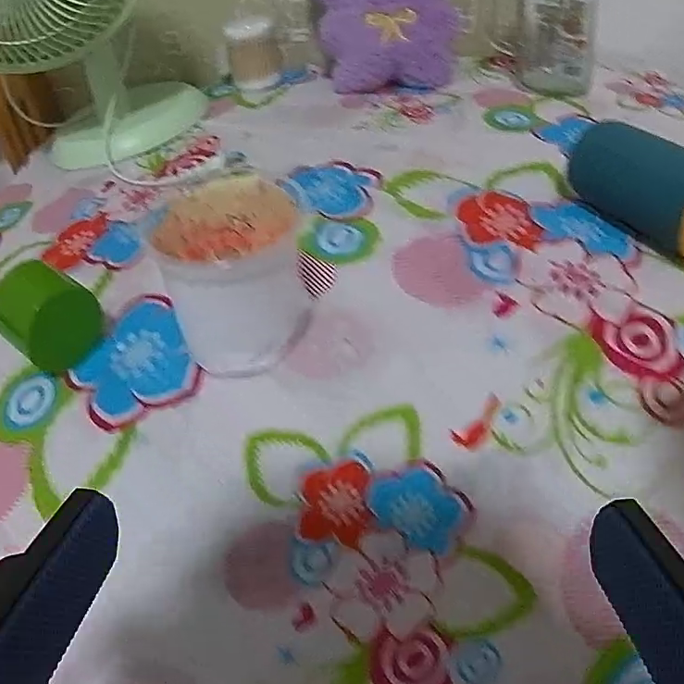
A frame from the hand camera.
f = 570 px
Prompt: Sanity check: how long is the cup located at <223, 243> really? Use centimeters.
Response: That's around 9.7 centimeters.

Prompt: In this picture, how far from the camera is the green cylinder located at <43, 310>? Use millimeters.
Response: About 259 millimeters.

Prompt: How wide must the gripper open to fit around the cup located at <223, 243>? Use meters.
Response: About 0.058 meters.

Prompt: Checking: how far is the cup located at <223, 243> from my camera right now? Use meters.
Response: The cup located at <223, 243> sits about 0.235 meters away.

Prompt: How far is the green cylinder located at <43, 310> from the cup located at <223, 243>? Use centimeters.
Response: Around 10.8 centimeters, point to point.

